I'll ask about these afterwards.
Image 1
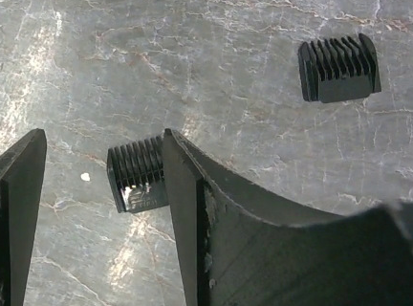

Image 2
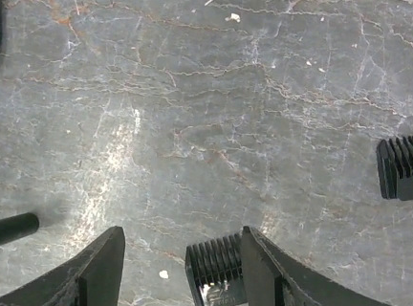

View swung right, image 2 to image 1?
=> yes
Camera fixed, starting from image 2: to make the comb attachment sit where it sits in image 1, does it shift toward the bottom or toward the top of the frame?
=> toward the top
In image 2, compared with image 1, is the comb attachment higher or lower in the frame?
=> lower
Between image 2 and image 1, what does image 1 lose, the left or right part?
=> left
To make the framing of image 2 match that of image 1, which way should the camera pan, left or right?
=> right
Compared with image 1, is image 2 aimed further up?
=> yes
